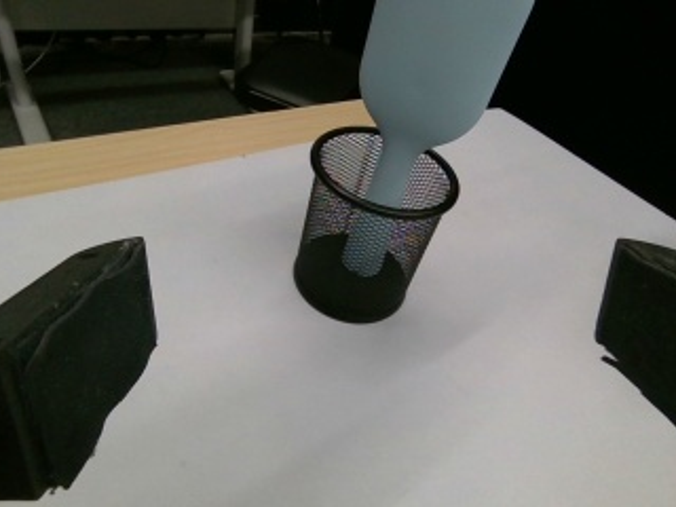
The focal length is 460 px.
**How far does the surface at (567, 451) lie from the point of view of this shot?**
10.7 inches

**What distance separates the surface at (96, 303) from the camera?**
2.8 inches

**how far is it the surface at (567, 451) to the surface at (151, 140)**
16.8 inches

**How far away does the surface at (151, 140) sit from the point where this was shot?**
17.4 inches

